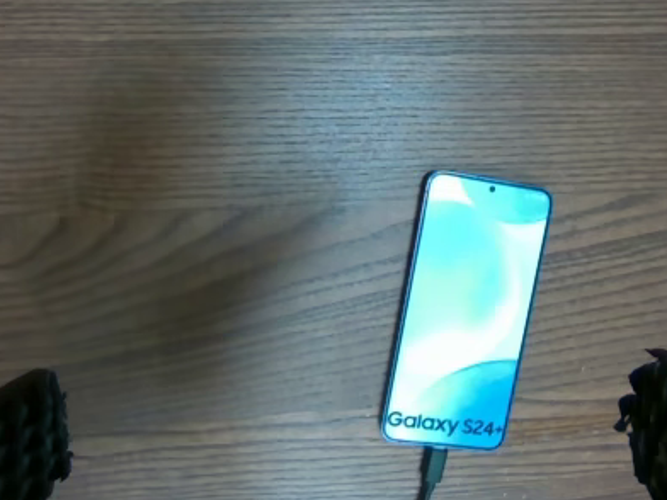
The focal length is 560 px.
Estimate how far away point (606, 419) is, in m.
0.345
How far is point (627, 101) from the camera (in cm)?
32.4
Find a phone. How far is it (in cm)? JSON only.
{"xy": [485, 215], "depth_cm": 31.0}
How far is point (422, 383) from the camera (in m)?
0.317
